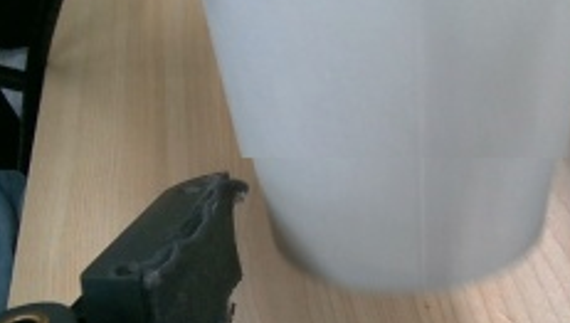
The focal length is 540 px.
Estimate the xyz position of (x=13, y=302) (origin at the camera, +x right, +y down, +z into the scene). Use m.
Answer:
(-0.121, 0.064, 0.263)

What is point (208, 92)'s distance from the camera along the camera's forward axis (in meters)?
0.308

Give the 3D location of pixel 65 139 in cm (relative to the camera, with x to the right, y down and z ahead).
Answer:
(-12.0, -1.2, 32.2)

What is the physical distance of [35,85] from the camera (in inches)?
14.79

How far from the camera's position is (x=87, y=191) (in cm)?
29.2

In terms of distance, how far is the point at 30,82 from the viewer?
37.6 cm

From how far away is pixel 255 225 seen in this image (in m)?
0.244

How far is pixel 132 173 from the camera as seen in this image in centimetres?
28.8

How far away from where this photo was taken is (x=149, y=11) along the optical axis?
37.4cm

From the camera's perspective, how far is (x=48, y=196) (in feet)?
0.980

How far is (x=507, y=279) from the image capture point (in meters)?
0.190

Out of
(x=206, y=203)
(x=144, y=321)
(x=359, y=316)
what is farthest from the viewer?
(x=359, y=316)

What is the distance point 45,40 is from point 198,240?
33.6 centimetres

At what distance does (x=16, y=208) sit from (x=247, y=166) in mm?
146

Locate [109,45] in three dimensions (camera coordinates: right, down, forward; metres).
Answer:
(-0.108, -0.073, 0.364)

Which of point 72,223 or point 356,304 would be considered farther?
point 72,223

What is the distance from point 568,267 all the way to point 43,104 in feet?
1.001

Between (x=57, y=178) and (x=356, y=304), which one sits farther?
(x=57, y=178)

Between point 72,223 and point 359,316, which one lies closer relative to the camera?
point 359,316

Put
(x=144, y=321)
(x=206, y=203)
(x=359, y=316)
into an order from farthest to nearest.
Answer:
(x=359, y=316) > (x=206, y=203) > (x=144, y=321)

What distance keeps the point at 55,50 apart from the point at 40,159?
9.5 centimetres

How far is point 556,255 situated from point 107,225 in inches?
8.02

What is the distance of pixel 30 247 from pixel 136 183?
57 mm
